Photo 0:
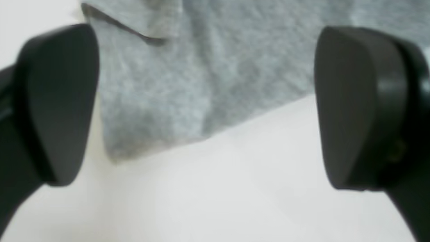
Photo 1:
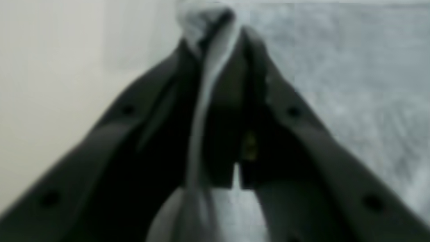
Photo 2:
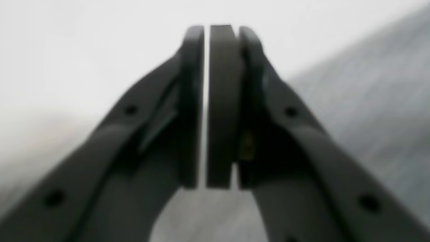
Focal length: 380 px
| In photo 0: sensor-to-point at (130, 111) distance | 24.2 cm |
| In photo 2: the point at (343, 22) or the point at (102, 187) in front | the point at (102, 187) |
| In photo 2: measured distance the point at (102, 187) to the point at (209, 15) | 14.1 cm |
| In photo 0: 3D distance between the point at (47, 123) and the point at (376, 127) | 6.9 cm |
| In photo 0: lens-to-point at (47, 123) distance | 8.3 cm |
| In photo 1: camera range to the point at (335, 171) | 7.0 cm |
